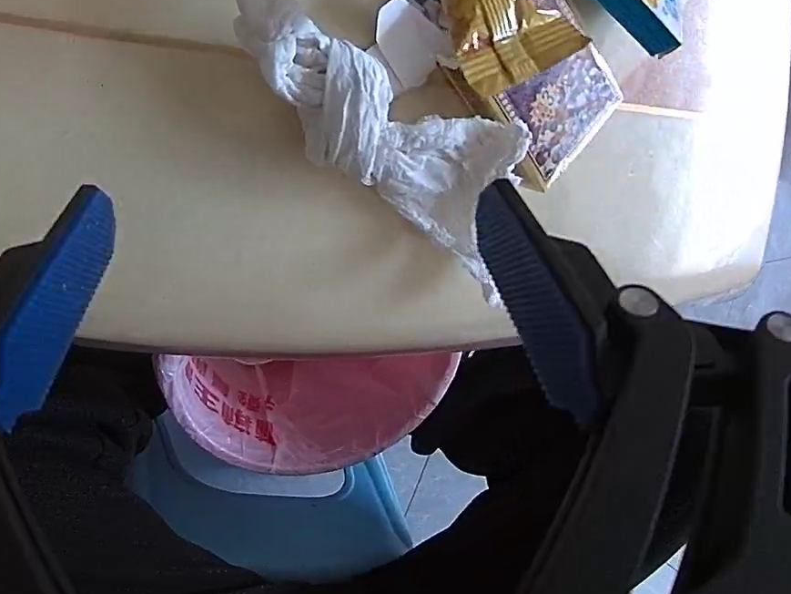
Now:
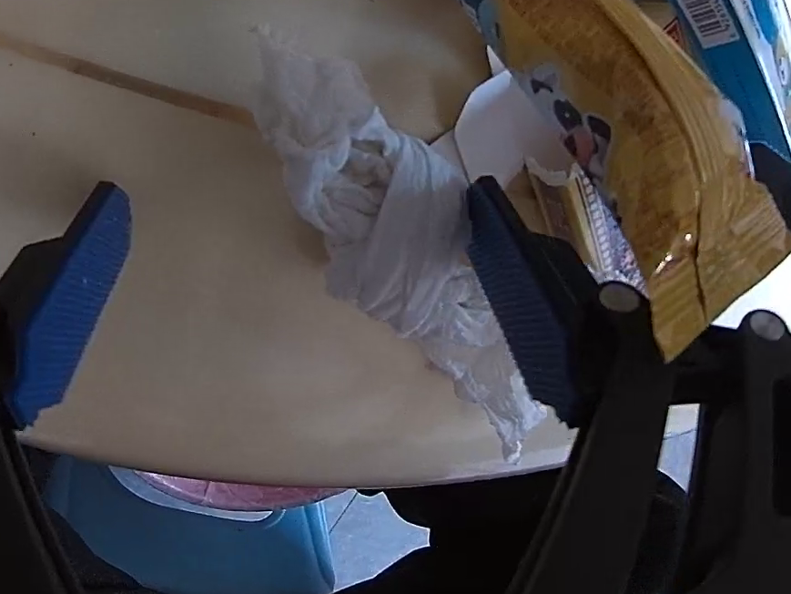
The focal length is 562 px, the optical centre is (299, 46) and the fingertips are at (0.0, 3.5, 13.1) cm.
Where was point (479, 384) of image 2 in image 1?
[444, 232]
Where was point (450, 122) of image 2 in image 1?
[373, 35]
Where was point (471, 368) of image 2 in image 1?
[433, 216]
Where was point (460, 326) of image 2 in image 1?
[404, 167]
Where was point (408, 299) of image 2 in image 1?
[357, 143]
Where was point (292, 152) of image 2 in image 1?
[261, 49]
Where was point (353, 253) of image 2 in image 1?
[315, 115]
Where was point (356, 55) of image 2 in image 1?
out of view
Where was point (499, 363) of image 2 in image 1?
[456, 213]
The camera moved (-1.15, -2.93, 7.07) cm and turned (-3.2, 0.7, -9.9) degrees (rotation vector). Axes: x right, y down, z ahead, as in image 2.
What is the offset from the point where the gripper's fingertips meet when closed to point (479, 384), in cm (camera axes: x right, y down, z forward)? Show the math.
Match in image 1: (444, 232)
Lens distortion: too large to triangulate
Depth by eye ~ 12.7 cm
Right of the camera ~ 4.9 cm
Down from the camera ~ 9.2 cm
Offset = (right, down, depth) - fingertips = (4.9, 9.2, 12.7) - (0.0, 3.5, 13.1) = (4.9, 5.7, -0.4) cm
Between the fingers? no
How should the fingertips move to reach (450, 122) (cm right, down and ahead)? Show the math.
Match in image 1: (373, 35)
Lens distortion: small
Corrected for the turn = (373, 35) rotated by (3.2, -0.7, 9.9) degrees = (370, 16)
Parallax in y = 16 - 122 = -106 px
Pixels from centre = 16 - 46 = -30 px
Depth = (focal length * move down - pixels from centre * move ahead) / parallax = (562 * (-2.93) - (-30) * 7.07) / (-106) = (-1646.66 - (-212.1)) / (-106) = -1434.56 / (-106) = 13.5 cm
Right of the camera ~ 3.8 cm
Down from the camera ~ 1.9 cm
Offset = (right, down, depth) - fingertips = (3.8, 1.9, 13.5) - (0.0, 3.5, 13.1) = (3.8, -1.6, 0.4) cm
Between the fingers? maybe
